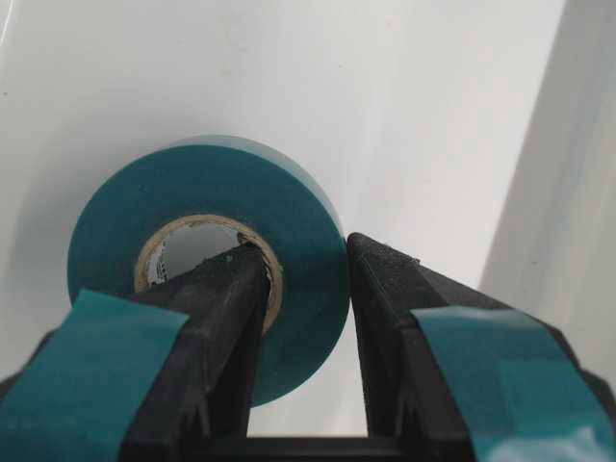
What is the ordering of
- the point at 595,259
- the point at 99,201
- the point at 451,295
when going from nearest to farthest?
the point at 451,295
the point at 99,201
the point at 595,259

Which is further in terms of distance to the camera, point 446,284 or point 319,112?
point 319,112

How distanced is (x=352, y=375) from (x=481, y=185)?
0.228 ft

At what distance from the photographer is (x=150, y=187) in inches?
5.59

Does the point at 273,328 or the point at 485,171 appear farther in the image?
the point at 485,171

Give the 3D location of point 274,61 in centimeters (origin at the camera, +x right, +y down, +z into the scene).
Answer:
(-0.7, -5.0, 18.3)

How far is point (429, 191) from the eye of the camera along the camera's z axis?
0.183 m

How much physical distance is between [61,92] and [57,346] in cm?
13.0

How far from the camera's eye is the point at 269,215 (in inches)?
5.66

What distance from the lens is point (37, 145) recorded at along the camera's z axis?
0.187 meters

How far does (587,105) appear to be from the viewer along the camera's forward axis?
7.08 inches

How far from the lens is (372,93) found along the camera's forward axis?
0.598 ft

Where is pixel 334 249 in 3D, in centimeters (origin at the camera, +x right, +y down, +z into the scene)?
(0.9, 0.5, 14.7)

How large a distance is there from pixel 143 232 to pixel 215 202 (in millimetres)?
19

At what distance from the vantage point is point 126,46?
0.184 m

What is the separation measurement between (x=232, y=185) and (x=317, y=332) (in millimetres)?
43

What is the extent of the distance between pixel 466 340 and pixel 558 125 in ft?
0.412

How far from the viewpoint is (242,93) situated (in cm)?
18.4

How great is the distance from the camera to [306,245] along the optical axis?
0.146m

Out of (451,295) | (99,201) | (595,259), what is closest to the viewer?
(451,295)

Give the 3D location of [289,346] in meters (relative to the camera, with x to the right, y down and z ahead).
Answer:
(-0.002, 0.030, 0.155)

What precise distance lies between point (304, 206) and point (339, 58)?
0.061m
